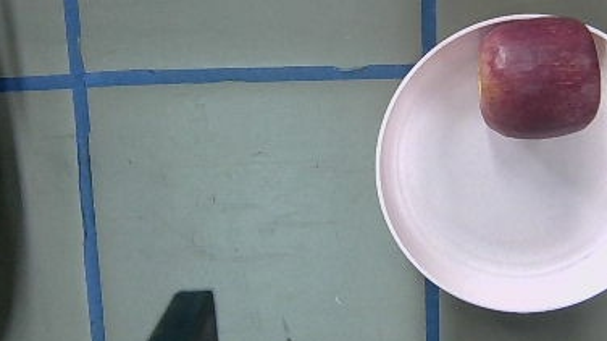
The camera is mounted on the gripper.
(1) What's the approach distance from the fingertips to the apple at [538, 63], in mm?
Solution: The apple at [538, 63]: 286 millimeters.
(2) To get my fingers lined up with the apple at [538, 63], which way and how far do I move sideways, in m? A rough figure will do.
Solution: About 0.07 meters right, I think.
